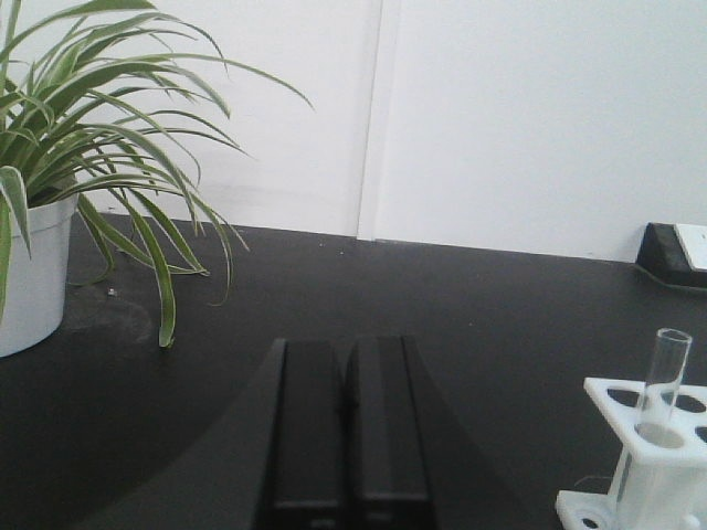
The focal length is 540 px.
Input: Work out how far the white pot at (x=34, y=271) is from pixel (x=369, y=370). A rough figure will do.
Output: Roughly 43 cm.
Input: Guess how far the white pot at (x=34, y=271) is from the lens. A rough figure will do.
Output: It's about 45 cm away.
Input: I need the actual distance from pixel (x=603, y=303) to pixel (x=552, y=228), not the on-screen one. A rough figure will do.
Output: Approximately 19 cm.
